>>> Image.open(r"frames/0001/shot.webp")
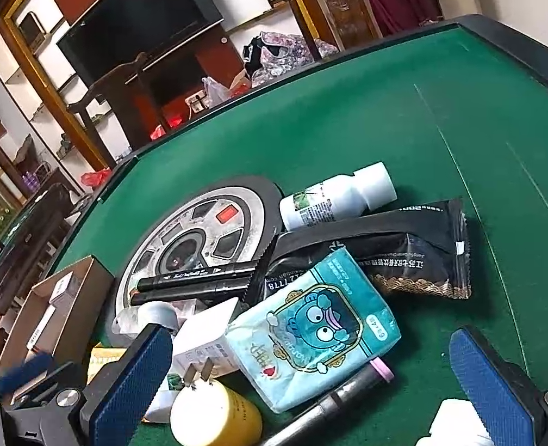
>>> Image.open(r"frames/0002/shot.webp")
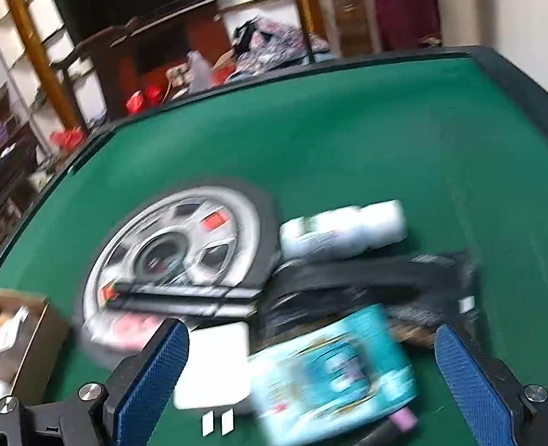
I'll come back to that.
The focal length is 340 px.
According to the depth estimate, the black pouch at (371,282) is 6.6 inches from the camera.
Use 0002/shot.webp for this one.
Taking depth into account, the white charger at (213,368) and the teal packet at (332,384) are 2.7 inches apart.
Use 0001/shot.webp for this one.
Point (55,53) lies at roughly 82.9 inches from the camera.
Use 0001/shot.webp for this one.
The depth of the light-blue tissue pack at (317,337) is 6.1 inches.
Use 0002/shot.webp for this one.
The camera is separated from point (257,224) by 11.5 inches.
